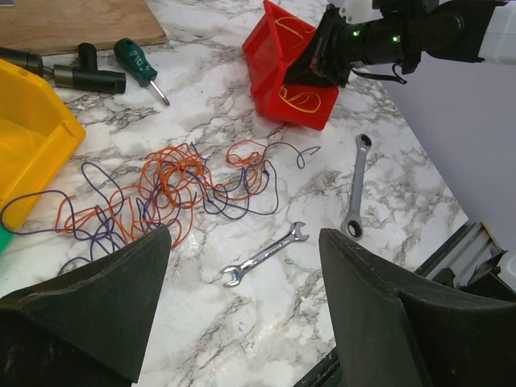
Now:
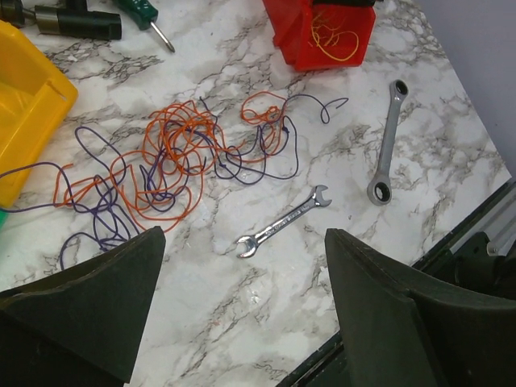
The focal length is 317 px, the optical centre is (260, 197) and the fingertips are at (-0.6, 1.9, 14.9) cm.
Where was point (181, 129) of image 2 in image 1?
[174, 169]
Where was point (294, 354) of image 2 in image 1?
[279, 383]
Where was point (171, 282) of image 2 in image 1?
[160, 308]
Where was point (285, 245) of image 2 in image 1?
[268, 276]
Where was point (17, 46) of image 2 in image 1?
[41, 93]
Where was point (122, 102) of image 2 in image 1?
[122, 145]
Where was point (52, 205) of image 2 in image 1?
[54, 230]
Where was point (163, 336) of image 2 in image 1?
[151, 362]
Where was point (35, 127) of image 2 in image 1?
[47, 161]
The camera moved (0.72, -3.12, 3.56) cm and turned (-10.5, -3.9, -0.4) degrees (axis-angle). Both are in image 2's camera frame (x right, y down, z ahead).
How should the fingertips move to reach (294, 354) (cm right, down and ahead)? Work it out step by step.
Match in image 1: (279, 383)
Lens distortion: small
Without the rotation = (279, 383) rotated by (10.5, 3.9, 0.4) degrees = (297, 313)
Parallax in y = 313 - 354 = -41 px
Pixels from centre = 313 - 197 = 116 px
Depth = (focal length * move down - pixels from centre * move ahead) / parallax = (317 * (-3.12) - 116 * 3.56) / (-41) = (-989.04 - 412.96) / (-41) = -1402 / (-41) = 34.2 cm
Right of the camera = (x - centre x) * depth / focal length = (294 - 260) * 34.2 / 317 = 3.7 cm
Down from the camera = (y - centre y) * depth / focal length = (354 - 197) * 34.2 / 317 = 16.9 cm
From the fingertips = (right, down, depth) - fingertips = (3.7, 16.9, 34.2) - (-0.6, 1.9, 14.9) = (4.3, 15.0, 19.3) cm
If I closed now, would that point be between the fingertips? no
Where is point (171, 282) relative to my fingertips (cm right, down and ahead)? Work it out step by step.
Match in image 1: (160, 308)
Lens distortion: small
Without the rotation = (160, 308) rotated by (10.5, 3.9, 0.4) degrees = (187, 244)
Parallax in y = 244 - 282 = -38 px
Pixels from centre = 244 - 197 = 47 px
Depth = (focal length * move down - pixels from centre * move ahead) / parallax = (317 * (-3.12) - 47 * 3.56) / (-38) = (-989.04 - 167.32) / (-38) = -1156.36 / (-38) = 30.4 cm
Right of the camera = (x - centre x) * depth / focal length = (171 - 260) * 30.4 / 317 = -8.5 cm
Down from the camera = (y - centre y) * depth / focal length = (282 - 197) * 30.4 / 317 = 8.2 cm
From the fingertips = (right, down, depth) - fingertips = (-8.5, 8.2, 30.4) - (-0.6, 1.9, 14.9) = (-7.9, 6.3, 15.5) cm
If I closed now, would that point be between the fingertips? no
